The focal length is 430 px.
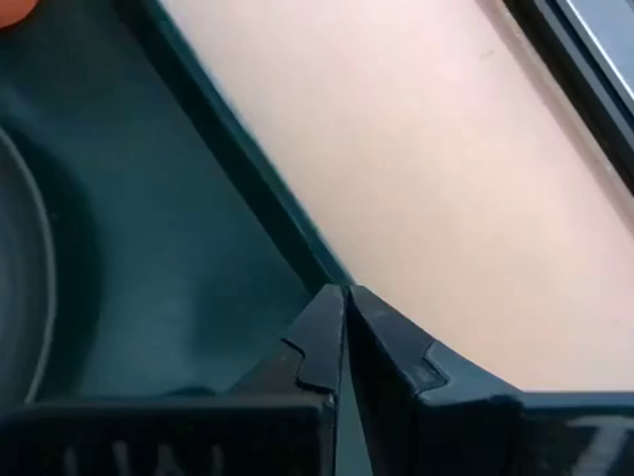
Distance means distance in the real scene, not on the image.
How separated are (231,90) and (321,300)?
0.618 feet

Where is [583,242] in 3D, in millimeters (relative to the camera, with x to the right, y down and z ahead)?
(160, 3, 258)

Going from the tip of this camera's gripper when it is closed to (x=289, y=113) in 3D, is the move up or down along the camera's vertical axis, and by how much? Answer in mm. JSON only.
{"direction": "up", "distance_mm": 91}

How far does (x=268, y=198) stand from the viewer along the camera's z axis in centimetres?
24.3

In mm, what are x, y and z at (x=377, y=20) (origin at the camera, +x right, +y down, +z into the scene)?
(36, -132, 260)

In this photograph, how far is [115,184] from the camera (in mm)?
239

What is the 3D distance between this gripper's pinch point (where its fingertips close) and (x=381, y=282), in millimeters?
137

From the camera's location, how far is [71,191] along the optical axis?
23.4cm

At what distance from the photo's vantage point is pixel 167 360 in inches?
9.04

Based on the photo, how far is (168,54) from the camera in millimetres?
246

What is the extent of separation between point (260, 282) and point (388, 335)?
6.74 inches

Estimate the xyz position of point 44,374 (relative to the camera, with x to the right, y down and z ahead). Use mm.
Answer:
(-142, 71, 219)

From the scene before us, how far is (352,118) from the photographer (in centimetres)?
25.2

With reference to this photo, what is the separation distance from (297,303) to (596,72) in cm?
22.8

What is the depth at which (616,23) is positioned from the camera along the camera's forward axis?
10.72 inches

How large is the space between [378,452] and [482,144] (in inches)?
8.77

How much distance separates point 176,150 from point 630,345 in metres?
0.29

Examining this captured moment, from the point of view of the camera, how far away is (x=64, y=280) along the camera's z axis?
0.742 ft

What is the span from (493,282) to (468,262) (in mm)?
19

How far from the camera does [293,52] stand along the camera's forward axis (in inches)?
9.95

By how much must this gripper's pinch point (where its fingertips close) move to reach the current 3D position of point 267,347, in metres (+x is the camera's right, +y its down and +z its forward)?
(-0.037, 0.042, 0.129)

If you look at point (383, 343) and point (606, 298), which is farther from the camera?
point (606, 298)

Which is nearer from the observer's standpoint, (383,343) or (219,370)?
(383,343)

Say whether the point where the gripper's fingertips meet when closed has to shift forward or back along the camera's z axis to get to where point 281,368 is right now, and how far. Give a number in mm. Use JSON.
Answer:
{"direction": "back", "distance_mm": 45}
